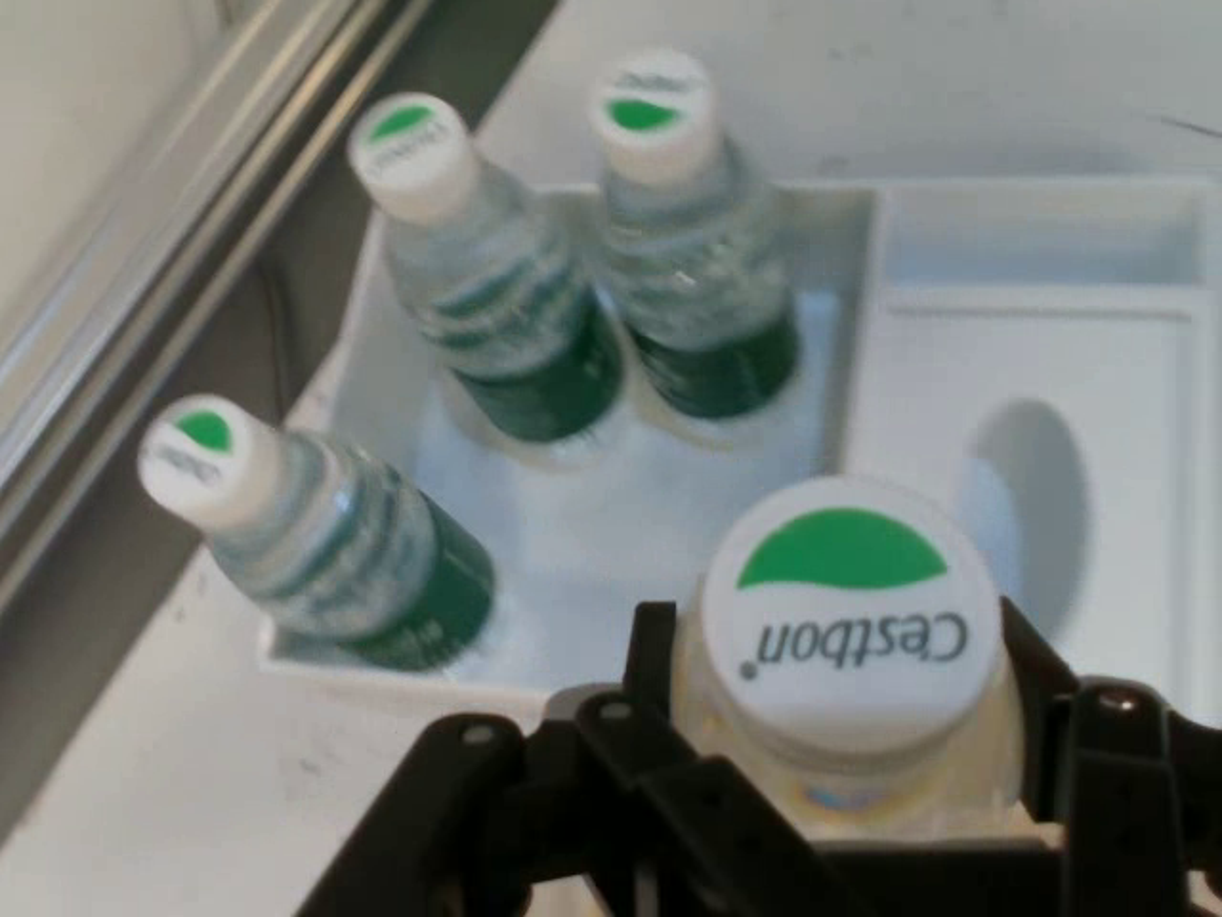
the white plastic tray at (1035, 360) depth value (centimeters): 37.4
